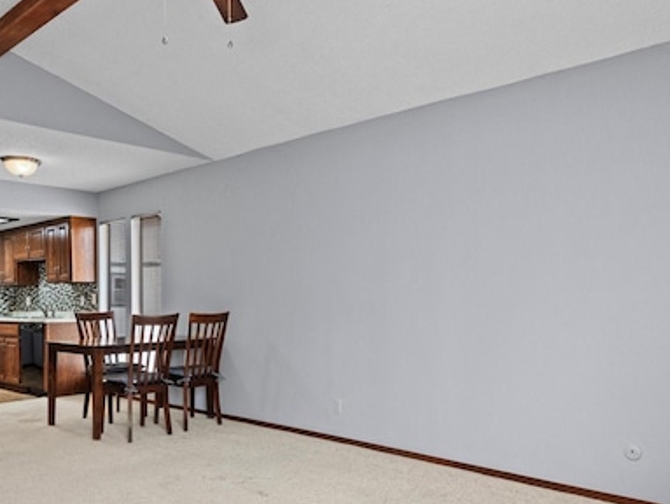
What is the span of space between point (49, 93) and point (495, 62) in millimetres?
3173

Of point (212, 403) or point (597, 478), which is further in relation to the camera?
point (212, 403)

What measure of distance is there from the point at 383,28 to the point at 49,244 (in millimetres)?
5403

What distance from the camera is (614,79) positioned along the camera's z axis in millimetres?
3603

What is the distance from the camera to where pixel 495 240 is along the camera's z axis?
397cm

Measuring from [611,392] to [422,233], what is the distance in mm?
1525

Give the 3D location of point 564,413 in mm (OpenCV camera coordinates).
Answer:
(1299, 933, 3627)

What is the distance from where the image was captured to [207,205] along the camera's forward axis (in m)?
5.91

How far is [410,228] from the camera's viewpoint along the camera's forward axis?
439 cm

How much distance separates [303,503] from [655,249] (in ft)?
7.46

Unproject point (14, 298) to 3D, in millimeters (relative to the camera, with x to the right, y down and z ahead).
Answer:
(-4550, 660, 8444)

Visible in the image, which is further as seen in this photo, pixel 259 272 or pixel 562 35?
pixel 259 272

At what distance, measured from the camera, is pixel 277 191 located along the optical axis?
5.28m

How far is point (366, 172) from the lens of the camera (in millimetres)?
4670

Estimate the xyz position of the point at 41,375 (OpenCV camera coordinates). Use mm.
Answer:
(-3365, 1412, 6771)

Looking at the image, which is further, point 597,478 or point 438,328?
point 438,328

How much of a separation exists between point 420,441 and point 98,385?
245 cm

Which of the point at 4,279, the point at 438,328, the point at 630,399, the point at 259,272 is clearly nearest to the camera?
the point at 630,399

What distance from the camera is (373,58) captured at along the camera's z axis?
12.9 ft

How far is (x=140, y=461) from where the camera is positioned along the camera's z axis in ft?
13.1

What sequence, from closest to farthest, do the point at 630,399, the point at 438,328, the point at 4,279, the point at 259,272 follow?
the point at 630,399
the point at 438,328
the point at 259,272
the point at 4,279

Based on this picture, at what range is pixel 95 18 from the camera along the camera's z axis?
12.6 feet

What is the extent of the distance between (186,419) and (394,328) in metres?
1.88
